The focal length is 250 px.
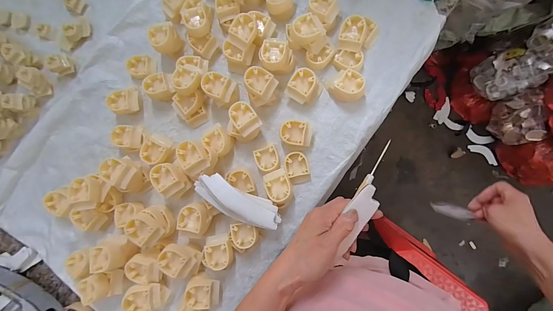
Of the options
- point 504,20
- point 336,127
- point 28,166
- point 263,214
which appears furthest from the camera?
point 504,20

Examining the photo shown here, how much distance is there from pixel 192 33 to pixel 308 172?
367mm

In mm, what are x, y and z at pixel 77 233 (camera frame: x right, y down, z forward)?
(-436, 171, 543)

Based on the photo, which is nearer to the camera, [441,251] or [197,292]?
[197,292]

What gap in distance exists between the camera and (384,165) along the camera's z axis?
117.5 centimetres

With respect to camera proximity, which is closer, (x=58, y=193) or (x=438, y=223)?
(x=58, y=193)

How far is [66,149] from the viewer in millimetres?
565

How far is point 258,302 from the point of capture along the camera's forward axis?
0.25 metres

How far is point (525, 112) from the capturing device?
0.92m

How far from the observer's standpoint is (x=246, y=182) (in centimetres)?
48.0

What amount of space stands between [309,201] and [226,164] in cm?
18.9

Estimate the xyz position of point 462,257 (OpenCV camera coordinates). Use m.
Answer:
(0.822, 0.450, 1.096)

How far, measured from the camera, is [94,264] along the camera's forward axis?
1.485 ft

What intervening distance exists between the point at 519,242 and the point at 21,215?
91.7cm

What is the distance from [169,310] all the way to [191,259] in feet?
0.45

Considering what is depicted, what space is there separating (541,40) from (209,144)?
1122 mm

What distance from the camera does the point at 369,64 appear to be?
0.50m

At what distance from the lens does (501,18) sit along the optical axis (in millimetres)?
866

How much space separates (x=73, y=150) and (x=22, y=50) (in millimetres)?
261

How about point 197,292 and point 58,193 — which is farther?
point 58,193

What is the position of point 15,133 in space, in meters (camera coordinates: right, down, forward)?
(-0.613, -0.051, 0.583)

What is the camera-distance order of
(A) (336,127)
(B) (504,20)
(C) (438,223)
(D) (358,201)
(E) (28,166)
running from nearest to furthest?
(D) (358,201) < (A) (336,127) < (E) (28,166) < (B) (504,20) < (C) (438,223)

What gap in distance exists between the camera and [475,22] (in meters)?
0.88
